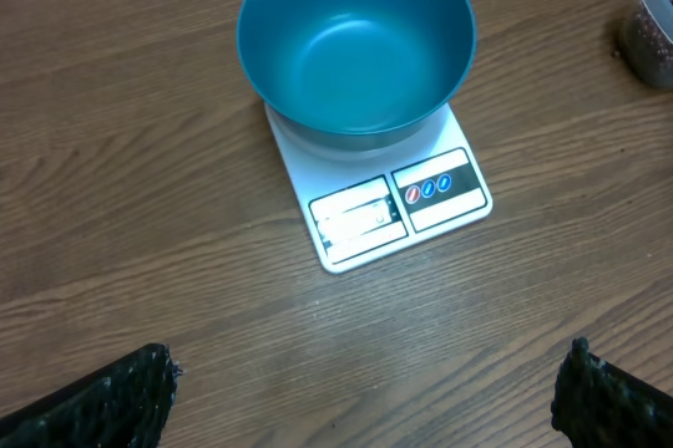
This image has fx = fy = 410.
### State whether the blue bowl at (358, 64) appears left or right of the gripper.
Left, as far as I can tell.

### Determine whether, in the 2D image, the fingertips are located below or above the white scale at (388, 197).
The fingertips appear below the white scale at (388, 197) in the 2D image.

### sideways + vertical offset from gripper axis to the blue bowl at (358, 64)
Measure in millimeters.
To line the gripper up with the blue bowl at (358, 64) in its own frame, it should move 11 millimeters left and 44 millimeters up.

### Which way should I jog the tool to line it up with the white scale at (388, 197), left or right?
Easy: right.

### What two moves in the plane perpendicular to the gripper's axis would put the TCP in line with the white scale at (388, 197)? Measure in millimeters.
Move the gripper 14 millimeters right and 55 millimeters down.

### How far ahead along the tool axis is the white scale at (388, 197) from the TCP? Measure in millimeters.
240 millimeters more.

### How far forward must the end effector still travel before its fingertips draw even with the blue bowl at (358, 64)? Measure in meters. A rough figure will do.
Around 0.30 meters to go.

